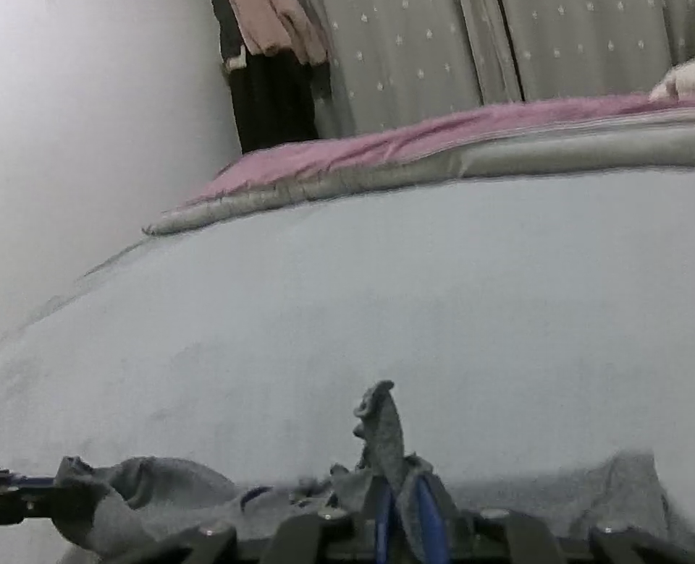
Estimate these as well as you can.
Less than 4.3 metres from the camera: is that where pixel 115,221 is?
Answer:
yes
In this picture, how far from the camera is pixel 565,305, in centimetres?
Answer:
Approximately 46 centimetres.
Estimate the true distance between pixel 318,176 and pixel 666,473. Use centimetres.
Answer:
approx 111 centimetres
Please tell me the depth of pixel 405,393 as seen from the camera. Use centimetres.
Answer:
Somewhere near 40 centimetres.
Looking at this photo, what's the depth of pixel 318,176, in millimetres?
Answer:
I'd estimate 1270 millimetres.
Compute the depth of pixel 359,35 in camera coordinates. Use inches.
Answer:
The depth is 100 inches.
